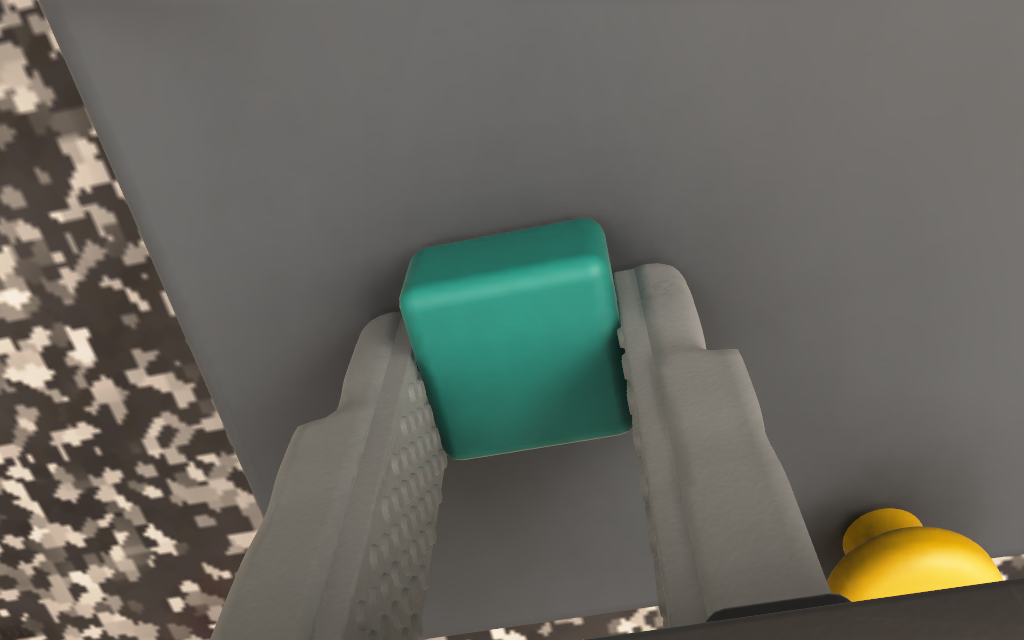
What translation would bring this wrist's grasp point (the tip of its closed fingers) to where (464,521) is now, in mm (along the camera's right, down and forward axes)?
(-11, 33, 18)

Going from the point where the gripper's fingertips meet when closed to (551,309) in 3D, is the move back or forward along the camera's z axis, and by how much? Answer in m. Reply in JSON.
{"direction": "back", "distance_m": 0.023}

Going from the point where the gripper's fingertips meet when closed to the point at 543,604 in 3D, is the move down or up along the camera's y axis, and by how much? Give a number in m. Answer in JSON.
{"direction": "down", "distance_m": 0.050}

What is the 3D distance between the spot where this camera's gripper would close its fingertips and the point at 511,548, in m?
0.043

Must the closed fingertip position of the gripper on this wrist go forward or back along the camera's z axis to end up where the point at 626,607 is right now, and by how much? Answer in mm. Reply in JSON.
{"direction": "forward", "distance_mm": 27}

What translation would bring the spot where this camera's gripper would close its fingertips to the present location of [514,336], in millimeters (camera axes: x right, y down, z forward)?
(-3, -1, -21)

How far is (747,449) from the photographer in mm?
100

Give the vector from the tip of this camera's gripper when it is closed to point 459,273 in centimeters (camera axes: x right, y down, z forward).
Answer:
(-1.0, -1.0, -2.1)

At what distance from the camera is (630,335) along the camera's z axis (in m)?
0.127

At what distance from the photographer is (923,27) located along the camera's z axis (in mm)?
128

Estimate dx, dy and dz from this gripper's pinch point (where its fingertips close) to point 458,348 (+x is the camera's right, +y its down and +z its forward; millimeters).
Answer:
(-10, 0, -20)

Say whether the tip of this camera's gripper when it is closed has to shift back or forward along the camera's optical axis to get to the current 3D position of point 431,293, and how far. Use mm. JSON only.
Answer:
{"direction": "back", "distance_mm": 23}

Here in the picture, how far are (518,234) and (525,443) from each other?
31 mm

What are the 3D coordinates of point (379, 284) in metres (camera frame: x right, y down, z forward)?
(-0.021, -0.006, 0.149)

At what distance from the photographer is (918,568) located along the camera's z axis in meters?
0.145

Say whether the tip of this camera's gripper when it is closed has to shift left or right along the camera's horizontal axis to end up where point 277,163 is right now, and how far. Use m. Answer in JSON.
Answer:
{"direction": "left", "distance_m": 0.038}

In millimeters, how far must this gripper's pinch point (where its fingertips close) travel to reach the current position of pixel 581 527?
39

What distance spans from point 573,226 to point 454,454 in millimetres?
38

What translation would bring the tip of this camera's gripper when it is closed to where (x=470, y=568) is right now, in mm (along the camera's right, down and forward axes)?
(-11, 43, 23)

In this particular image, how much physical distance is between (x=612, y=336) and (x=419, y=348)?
2.7 cm
